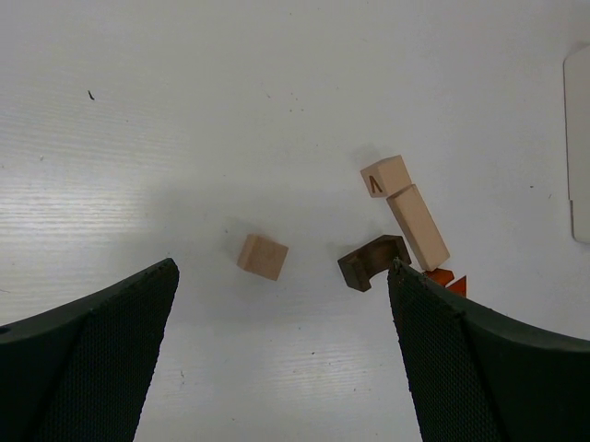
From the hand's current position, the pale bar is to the right.
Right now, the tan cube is 14.6 cm from the gripper tips.
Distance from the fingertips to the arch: 21.1 cm.
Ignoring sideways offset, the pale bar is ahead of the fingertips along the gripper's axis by 14.8 cm.
